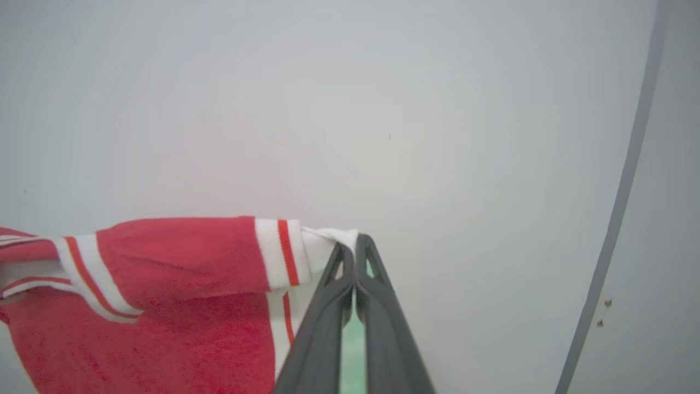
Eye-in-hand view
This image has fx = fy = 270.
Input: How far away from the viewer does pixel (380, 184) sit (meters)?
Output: 0.300 m.
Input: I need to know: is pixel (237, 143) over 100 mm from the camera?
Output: Yes.
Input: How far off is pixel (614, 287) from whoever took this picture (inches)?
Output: 13.9 in.
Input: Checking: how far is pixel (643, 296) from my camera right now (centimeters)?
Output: 35.4 cm.
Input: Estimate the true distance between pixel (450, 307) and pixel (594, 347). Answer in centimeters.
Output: 25.2 cm.
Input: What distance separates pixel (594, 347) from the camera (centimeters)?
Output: 38.2 cm.
